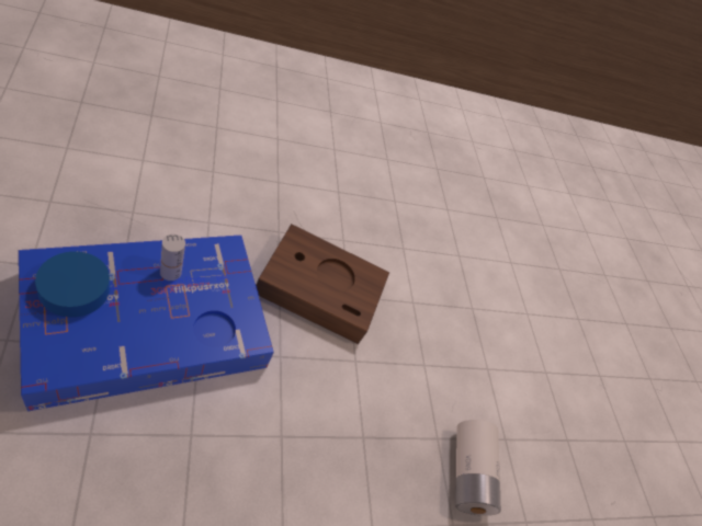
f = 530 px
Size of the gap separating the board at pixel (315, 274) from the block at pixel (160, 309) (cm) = 0.4
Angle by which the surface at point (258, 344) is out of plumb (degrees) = 90
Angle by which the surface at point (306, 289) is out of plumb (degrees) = 90
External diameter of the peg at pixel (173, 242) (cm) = 1.3
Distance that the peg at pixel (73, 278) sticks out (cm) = 1.2
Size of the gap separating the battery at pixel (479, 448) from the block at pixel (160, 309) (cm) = 12.7
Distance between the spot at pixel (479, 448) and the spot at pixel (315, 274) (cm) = 15.3
